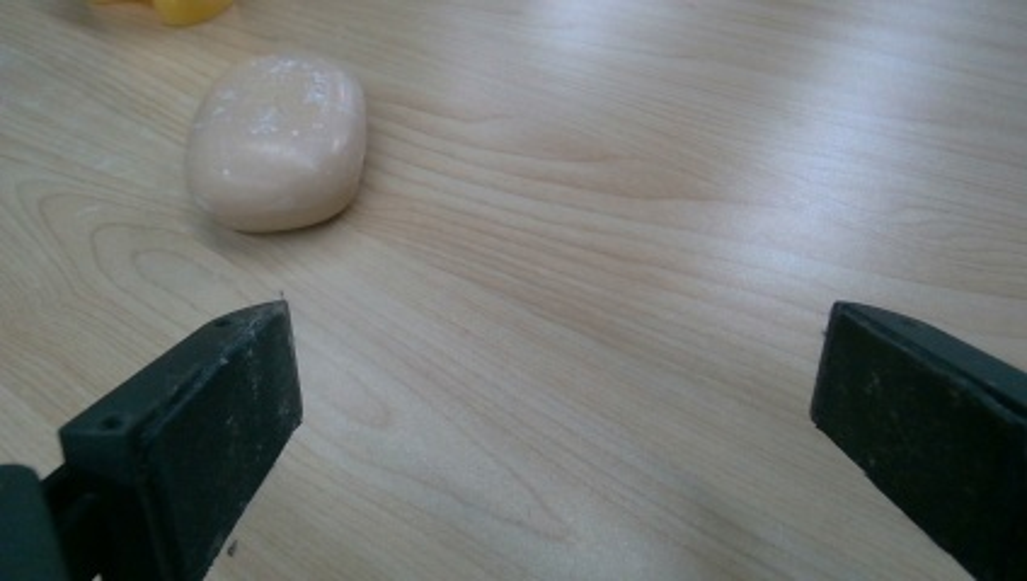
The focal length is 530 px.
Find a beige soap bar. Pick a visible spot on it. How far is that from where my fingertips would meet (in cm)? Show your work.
Where the fingertips would meet: at (554, 320), depth ~ 11.2 cm
Beige soap bar: at (277, 146), depth ~ 15.8 cm
Forward = object depth - fingertip depth = 15.8 - 11.2 = 4.6 cm
Right of the fingertips ~ -8.0 cm
Down from the fingertips ~ -5.0 cm
Straight-line distance = sqrt(forward**2 + right**2 + down**2) = sqrt(4.6**2 + (-8.0)**2 + (-5.0)**2) = 10.5 cm
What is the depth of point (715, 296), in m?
0.155
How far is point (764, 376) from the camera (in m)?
0.137
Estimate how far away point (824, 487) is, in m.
0.118
